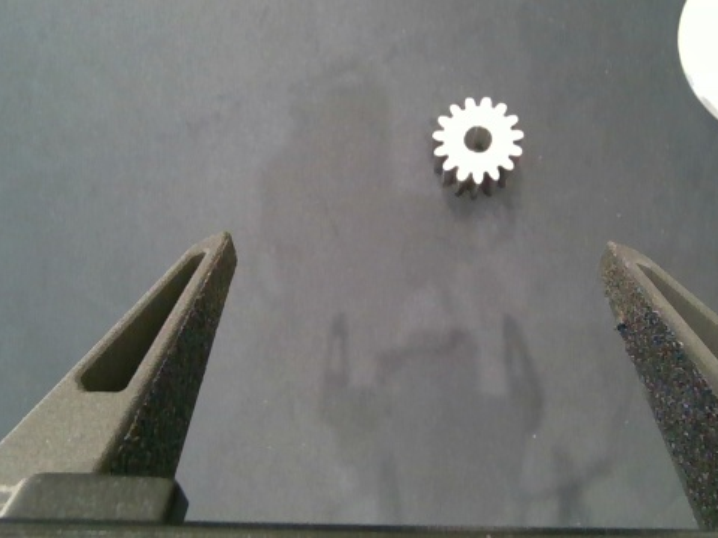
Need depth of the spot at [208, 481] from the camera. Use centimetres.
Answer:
29.9 centimetres
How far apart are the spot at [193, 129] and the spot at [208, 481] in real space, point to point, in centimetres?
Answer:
22.6 centimetres
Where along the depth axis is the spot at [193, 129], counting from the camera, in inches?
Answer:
12.8 inches
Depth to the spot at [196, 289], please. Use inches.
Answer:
4.0 inches
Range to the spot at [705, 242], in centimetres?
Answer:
28.1 centimetres
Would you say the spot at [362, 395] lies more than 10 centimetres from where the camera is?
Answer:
Yes
